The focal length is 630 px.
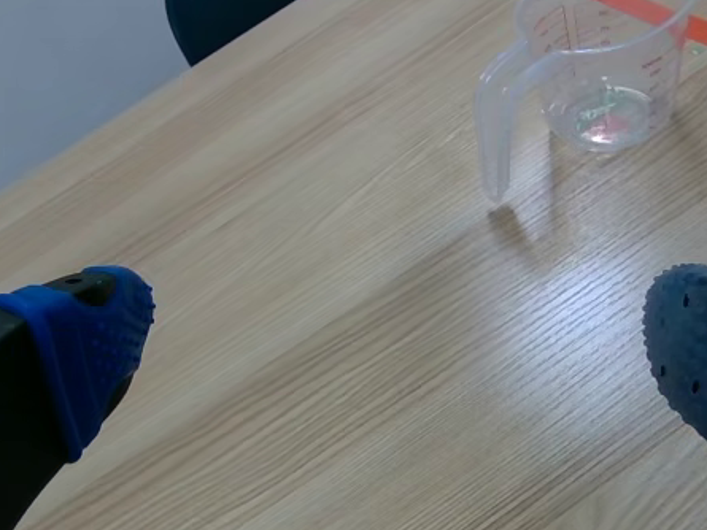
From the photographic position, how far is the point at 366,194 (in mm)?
436

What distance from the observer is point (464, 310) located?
348 mm

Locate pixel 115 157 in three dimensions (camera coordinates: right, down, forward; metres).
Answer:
(-0.226, -0.102, 0.588)

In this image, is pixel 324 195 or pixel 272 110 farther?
pixel 272 110

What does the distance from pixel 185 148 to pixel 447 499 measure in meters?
0.393

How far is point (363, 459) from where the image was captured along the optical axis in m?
0.315

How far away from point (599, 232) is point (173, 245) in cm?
30.2

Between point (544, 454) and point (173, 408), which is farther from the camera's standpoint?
point (173, 408)

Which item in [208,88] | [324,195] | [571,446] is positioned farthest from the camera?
[208,88]

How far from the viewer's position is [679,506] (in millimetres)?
254

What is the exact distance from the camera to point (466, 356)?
0.331 m

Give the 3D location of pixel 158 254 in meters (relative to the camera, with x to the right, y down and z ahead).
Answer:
(-0.149, -0.008, 0.475)

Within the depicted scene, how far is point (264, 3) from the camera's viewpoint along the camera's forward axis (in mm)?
668

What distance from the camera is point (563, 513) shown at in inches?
10.53

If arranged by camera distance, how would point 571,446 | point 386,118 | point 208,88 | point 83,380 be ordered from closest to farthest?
point 83,380, point 571,446, point 386,118, point 208,88

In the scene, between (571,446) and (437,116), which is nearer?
(571,446)

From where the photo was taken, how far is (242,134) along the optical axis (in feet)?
1.758

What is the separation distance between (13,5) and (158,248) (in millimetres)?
519

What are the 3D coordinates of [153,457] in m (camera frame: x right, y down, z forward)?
(-0.117, 0.113, 0.361)

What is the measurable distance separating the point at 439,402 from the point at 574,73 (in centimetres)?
18.7

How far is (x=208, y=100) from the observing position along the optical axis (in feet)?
1.943

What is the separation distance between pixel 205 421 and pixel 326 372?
0.078m
